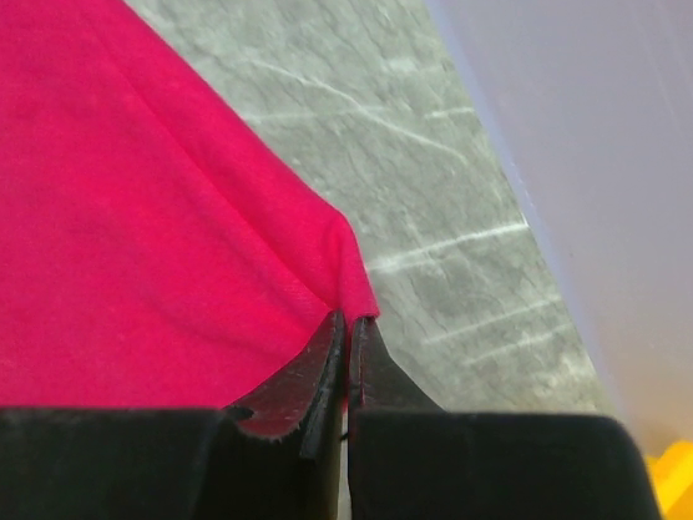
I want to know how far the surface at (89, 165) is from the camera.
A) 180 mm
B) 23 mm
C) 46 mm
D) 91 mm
A
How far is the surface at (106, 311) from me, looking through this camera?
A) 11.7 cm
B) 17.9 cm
B
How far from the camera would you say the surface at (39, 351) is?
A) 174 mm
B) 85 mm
A
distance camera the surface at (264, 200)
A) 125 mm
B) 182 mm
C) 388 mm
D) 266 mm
B
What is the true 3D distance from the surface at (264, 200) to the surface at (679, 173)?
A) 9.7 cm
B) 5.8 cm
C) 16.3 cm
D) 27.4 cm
C
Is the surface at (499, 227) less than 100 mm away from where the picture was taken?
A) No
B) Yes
A
